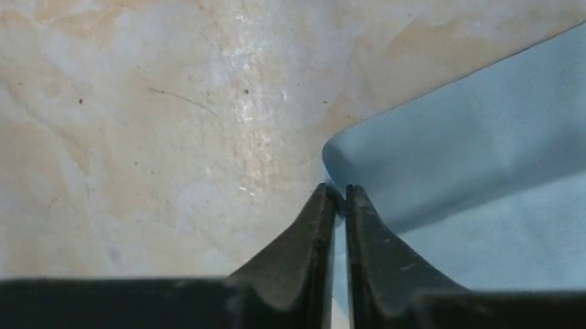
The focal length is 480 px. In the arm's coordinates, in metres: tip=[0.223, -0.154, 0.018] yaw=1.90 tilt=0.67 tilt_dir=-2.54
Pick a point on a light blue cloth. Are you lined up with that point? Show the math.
Light blue cloth: at (565, 167)
Going straight down, the gripper lands at: (345, 191)
Error right in the picture ≈ 0.065 m
Error up in the picture ≈ 0.012 m
Picture right, in the arm's axes = (cos(yaw), sin(yaw)) = (cos(1.90), sin(1.90)) = (-0.323, 0.946)
Picture up, in the arm's axes = (-sin(yaw), cos(yaw)) = (-0.946, -0.323)
Move = error right × picture right + error up × picture up = 0.065 × (-0.323, 0.946) + 0.012 × (-0.946, -0.323) = (-0.032, 0.058) m
Target = tip + move = (0.223, -0.154) + (-0.032, 0.058) = (0.191, -0.096) m
Length of the move = √((-0.032)² + 0.058²) = 0.066 m
Lined up (within 0.02 m)? 0.066 ≥ 0.02, so no
